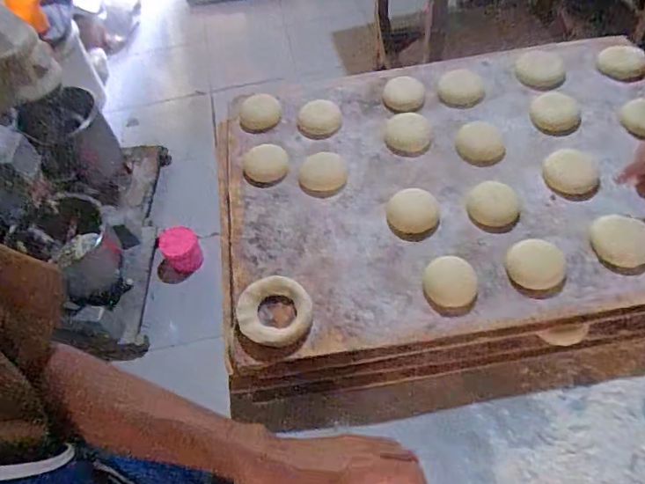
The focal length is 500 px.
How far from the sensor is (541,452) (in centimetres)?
49.4

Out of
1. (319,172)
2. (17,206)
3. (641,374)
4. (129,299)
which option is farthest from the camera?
(129,299)

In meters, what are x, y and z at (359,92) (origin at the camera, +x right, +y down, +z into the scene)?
(0.056, -0.226, 0.755)

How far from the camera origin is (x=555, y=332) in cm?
53.0

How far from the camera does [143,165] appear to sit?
6.730 feet

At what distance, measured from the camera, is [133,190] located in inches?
77.61

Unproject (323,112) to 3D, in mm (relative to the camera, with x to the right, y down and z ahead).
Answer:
(1, -181, 696)

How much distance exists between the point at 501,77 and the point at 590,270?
1.077 ft

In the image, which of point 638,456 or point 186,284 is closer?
point 638,456

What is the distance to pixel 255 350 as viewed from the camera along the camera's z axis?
51.8 centimetres

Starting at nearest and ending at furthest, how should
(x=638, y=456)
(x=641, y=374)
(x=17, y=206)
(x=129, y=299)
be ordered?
(x=638, y=456) → (x=641, y=374) → (x=17, y=206) → (x=129, y=299)

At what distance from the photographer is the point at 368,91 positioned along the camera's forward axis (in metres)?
0.75

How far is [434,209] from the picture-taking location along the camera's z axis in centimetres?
58.5

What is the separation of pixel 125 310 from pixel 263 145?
1.25 meters

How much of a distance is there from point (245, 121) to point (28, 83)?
3.934 ft

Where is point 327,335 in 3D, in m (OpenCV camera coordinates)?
(0.005, 0.098, 0.520)

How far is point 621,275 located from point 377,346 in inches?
10.76

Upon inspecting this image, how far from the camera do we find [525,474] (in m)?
0.48

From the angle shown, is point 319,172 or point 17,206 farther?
point 17,206

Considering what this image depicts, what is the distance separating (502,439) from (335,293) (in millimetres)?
225

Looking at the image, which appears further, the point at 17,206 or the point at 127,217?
the point at 127,217

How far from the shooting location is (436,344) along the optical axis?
522 millimetres

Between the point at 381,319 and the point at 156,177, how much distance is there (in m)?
1.74
